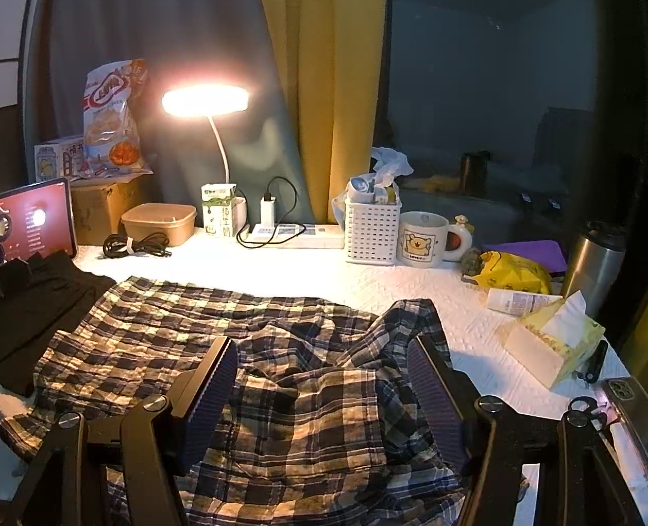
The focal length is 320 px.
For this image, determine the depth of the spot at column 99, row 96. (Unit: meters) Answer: That's 0.523 meters.
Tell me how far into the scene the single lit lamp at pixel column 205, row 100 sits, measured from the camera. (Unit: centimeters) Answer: About 46.5 centimeters from the camera.
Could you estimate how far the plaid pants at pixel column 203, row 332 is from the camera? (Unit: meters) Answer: Its depth is about 0.362 meters.
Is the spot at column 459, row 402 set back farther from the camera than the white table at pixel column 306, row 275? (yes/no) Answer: No.
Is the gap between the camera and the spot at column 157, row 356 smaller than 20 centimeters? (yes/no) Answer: No.
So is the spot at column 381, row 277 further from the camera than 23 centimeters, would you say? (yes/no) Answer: Yes.
